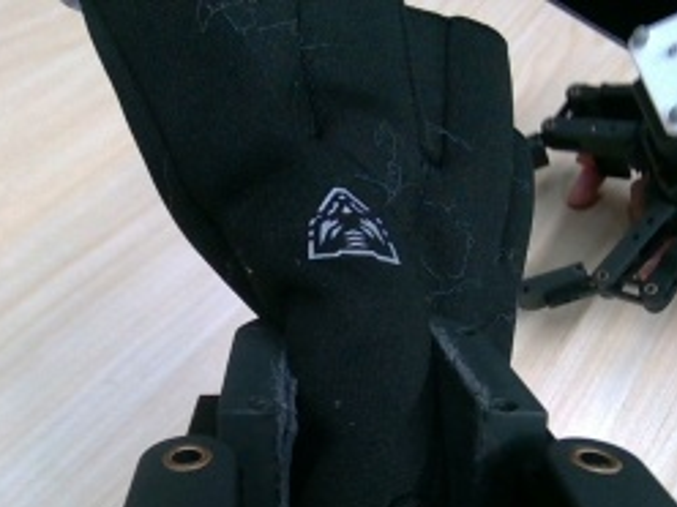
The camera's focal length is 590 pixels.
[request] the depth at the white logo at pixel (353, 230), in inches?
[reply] 3.7
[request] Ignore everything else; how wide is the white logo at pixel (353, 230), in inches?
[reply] 0.5
